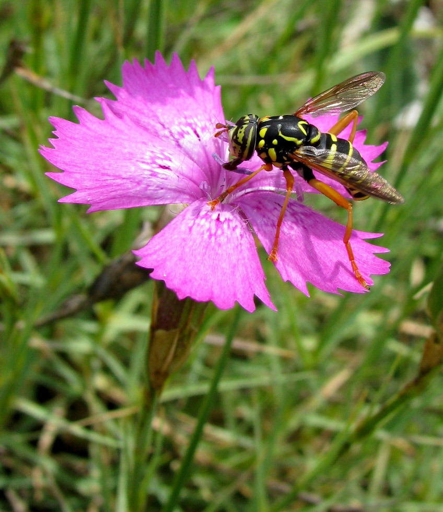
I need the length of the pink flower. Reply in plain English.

Estimated 2.8 cm.

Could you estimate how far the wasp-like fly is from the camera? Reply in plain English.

It's roughly 6.6 cm from the lens.

